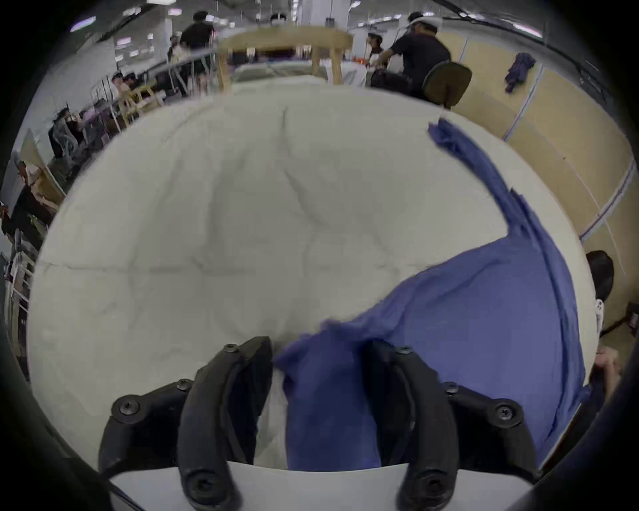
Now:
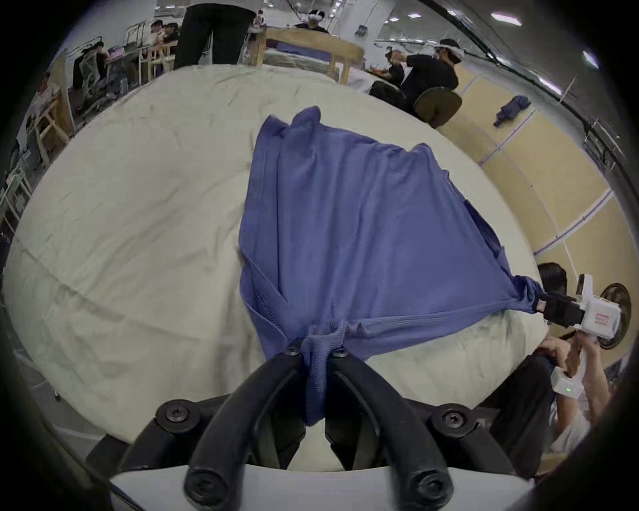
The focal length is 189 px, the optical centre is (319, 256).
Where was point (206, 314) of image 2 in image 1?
out of view
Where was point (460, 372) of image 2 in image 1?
out of view
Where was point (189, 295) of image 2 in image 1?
out of view
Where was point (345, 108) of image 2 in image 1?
[373, 130]
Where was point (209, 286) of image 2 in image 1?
out of view
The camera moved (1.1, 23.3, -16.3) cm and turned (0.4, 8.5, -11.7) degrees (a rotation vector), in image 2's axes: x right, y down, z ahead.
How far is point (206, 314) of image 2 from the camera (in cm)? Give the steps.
In image 1: out of view, so can't triangulate
Estimated depth ≈ 12.8 cm
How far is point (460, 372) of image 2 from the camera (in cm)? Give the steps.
In image 1: out of view, so can't triangulate
Estimated depth ≈ 16.7 cm
